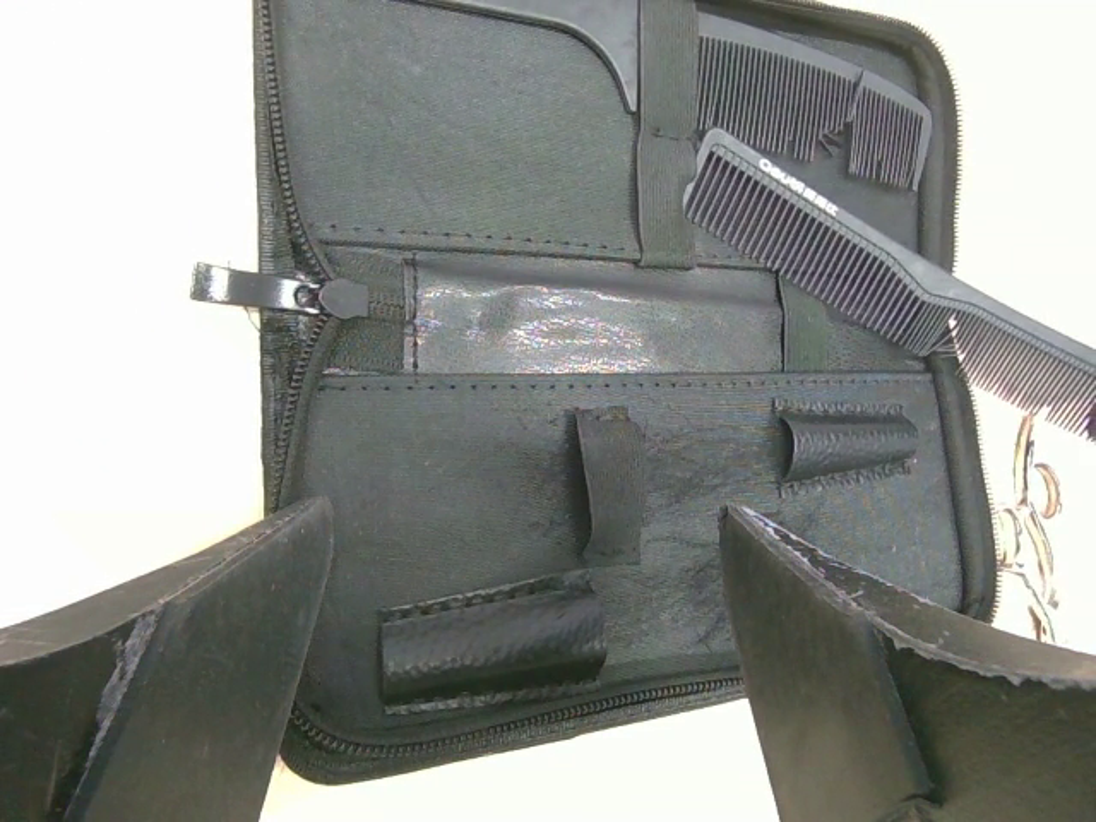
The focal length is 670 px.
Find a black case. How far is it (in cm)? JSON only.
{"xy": [526, 437], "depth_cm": 17.0}
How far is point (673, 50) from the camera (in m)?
0.19
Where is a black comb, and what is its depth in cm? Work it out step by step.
Pixel: (750, 204)
Endpoints: (875, 329), (918, 256)
Size in the image = √((918 - 875)² + (329 - 256)²) = 85 px
True size ≈ 2.8 cm
Depth = focal length · true size / size in the image = 670 · 2.8 / 85 = 22.1 cm
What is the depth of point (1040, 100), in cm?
27.6
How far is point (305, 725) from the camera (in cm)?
14.6
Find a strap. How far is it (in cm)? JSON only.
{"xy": [668, 244], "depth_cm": 19.0}
